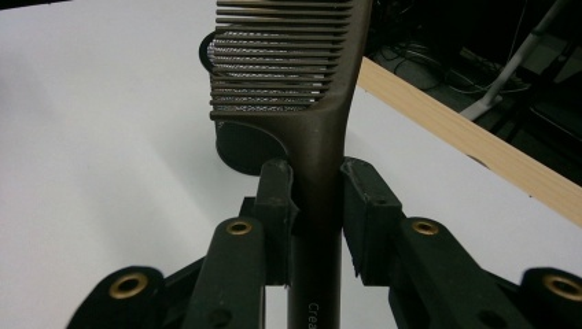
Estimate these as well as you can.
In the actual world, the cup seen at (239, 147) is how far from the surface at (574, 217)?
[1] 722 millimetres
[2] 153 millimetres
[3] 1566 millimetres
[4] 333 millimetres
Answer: [4] 333 millimetres
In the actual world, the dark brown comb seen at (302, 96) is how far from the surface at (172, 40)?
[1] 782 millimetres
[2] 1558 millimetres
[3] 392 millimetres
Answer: [3] 392 millimetres
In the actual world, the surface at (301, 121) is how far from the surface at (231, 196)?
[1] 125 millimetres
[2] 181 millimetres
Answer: [2] 181 millimetres
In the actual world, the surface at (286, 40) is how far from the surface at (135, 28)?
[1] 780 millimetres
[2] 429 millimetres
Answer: [2] 429 millimetres
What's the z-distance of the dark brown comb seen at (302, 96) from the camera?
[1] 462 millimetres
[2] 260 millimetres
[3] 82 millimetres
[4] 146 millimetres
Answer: [3] 82 millimetres
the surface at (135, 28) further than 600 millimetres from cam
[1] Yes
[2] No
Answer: [2] No
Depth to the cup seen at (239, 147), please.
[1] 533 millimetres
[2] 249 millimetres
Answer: [2] 249 millimetres
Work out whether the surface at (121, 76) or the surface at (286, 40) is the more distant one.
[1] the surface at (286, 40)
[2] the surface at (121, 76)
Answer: [2] the surface at (121, 76)
